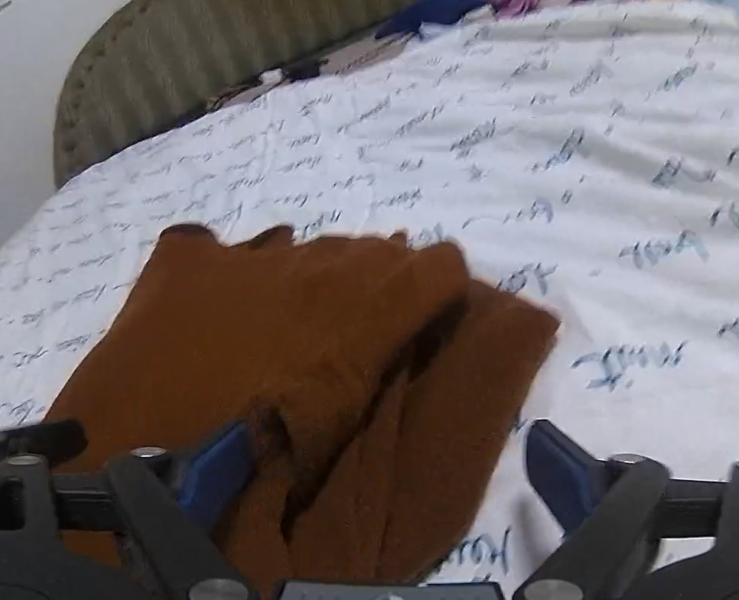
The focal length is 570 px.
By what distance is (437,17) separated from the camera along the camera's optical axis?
1.044 metres

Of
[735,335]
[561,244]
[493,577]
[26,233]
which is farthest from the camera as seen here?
[26,233]

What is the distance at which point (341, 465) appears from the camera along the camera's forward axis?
0.178 meters

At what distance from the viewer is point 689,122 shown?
0.929ft

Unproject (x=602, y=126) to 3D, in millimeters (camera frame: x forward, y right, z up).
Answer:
(325, 146, 109)

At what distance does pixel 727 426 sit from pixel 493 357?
88mm

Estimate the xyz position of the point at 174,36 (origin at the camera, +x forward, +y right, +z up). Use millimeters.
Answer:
(1205, -470, 628)

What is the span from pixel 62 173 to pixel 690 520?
4.598 ft

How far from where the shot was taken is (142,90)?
1217 millimetres

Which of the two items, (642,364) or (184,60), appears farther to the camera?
(184,60)

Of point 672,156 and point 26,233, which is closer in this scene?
point 672,156

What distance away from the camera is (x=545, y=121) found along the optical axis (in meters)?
0.374

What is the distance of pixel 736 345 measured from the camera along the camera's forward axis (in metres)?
0.176

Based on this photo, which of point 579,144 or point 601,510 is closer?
point 601,510

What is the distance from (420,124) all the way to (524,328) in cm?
31.2

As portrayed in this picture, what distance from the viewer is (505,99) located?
44.2 cm

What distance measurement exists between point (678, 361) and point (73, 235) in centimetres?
63.4

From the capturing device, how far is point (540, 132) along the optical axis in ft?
1.201

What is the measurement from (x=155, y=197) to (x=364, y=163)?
0.921 ft

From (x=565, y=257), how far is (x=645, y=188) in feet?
0.201

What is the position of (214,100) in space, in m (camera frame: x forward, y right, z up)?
(1.276, -0.374, 0.477)

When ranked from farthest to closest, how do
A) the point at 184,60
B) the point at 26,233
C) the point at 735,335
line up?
the point at 184,60
the point at 26,233
the point at 735,335

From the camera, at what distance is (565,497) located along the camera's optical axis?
107 millimetres
